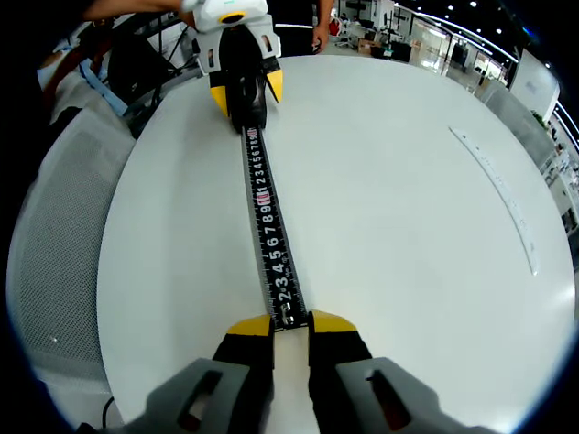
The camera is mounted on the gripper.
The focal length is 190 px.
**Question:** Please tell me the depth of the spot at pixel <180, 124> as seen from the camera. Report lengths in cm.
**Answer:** Approx. 27.4 cm.

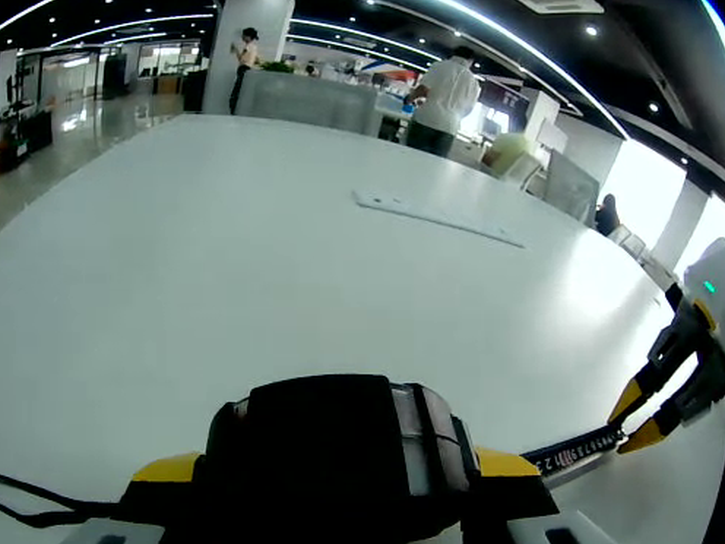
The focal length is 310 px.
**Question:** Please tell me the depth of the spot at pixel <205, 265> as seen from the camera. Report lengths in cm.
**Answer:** Approx. 21.7 cm.

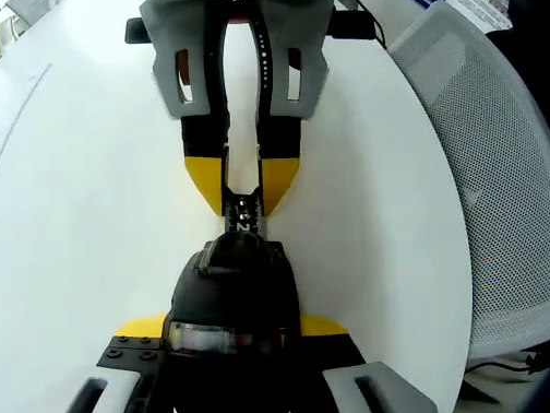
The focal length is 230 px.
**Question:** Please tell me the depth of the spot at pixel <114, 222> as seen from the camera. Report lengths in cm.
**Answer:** Approx. 14.8 cm.

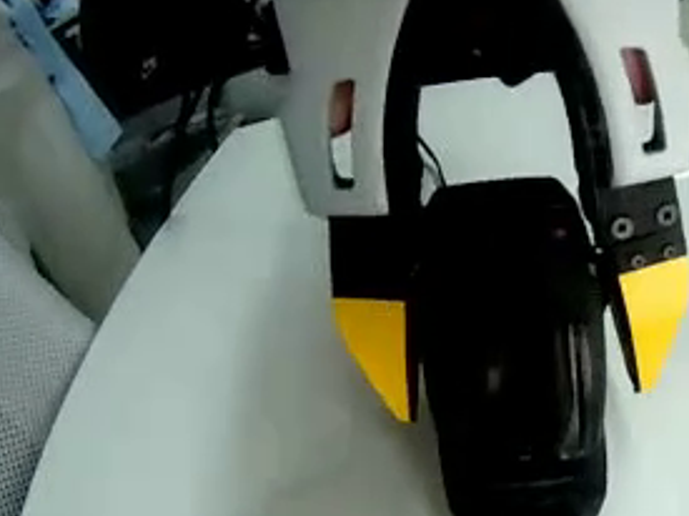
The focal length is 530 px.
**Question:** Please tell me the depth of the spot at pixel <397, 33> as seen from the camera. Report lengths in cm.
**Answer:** Approx. 11.7 cm.

